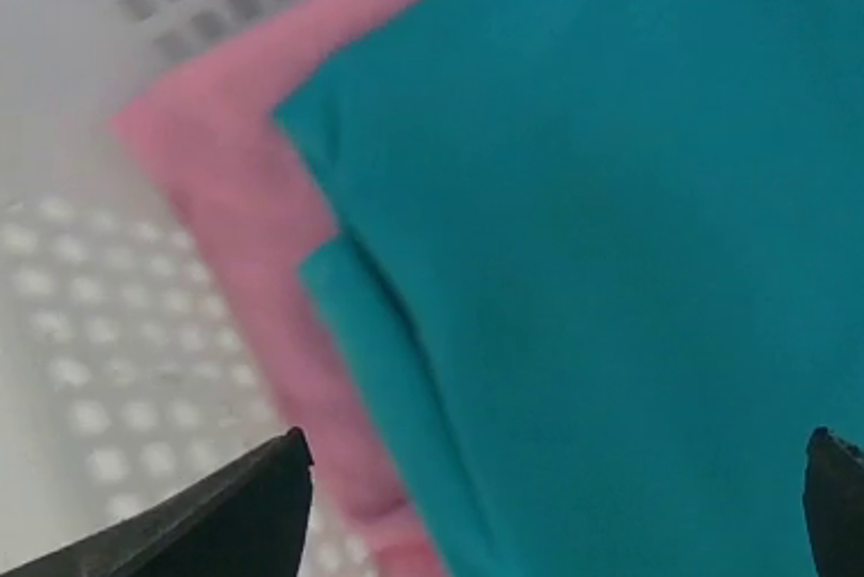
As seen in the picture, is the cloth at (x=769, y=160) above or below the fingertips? above
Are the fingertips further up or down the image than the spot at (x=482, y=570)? up
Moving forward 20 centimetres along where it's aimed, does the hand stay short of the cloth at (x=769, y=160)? no
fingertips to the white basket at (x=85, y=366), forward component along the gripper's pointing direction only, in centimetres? 3.1 centimetres
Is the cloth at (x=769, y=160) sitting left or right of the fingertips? right
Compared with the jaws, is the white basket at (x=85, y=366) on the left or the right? left
